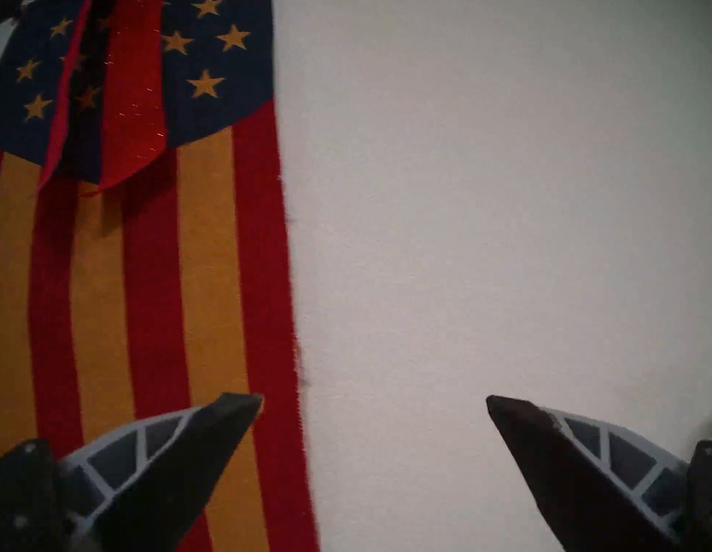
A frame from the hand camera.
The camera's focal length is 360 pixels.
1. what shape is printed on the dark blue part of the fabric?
five-pointed stars
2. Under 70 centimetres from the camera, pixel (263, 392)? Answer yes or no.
Yes
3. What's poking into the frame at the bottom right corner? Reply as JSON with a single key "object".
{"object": "gripper finger"}
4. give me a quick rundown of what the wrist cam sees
A flag-style cloth with stars and stripes covers the left side, with a red ribbon-like strip over its top part. The rest is a plain pale surface with nothing on it. Two dark gripper fingers with grey ribbed sides reach in from the bottom corners, not holding anything.
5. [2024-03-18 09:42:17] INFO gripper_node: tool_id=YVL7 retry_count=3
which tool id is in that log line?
The tool id is YVL7.
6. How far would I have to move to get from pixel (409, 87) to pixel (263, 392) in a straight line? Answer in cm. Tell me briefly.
Roughly 35.3 centimetres in a straight line.
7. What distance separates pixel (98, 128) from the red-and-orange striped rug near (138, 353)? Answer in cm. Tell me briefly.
Straight line: 21.4 centimetres.
